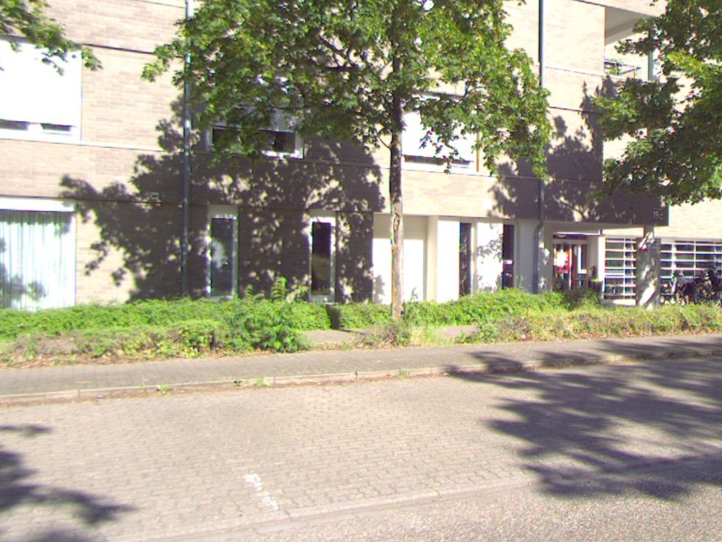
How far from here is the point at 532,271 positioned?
65.3 ft

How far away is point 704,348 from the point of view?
459 inches

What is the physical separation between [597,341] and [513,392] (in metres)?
3.90

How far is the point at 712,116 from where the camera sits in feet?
52.7

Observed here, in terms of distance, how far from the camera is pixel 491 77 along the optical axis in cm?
1253

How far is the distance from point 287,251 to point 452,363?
811 cm

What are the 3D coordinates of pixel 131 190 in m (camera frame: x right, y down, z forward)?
(-4.42, -1.55, 16.61)

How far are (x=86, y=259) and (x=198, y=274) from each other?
2074 millimetres

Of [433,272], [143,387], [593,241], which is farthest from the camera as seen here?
[593,241]

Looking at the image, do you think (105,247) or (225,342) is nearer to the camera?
(225,342)

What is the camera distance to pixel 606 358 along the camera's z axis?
10591 mm

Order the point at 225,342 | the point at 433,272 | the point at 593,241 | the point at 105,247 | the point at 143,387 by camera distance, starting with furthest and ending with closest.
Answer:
the point at 593,241 > the point at 433,272 > the point at 105,247 > the point at 225,342 > the point at 143,387

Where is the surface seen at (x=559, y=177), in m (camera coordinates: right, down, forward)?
(5.23, -2.37, 20.01)

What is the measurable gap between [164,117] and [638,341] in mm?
10474

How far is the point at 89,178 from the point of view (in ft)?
53.7

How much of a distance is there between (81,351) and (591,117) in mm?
14547

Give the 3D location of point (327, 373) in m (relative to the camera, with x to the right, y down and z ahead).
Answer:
(-0.36, 1.17, 9.65)

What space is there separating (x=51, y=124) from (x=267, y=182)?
13.6 feet

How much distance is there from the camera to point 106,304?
548 inches

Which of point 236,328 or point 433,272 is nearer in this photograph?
point 236,328

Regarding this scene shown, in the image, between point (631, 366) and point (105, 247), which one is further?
point (105, 247)

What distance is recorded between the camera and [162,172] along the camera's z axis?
55.1 feet

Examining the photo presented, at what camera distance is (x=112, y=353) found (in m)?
10.7
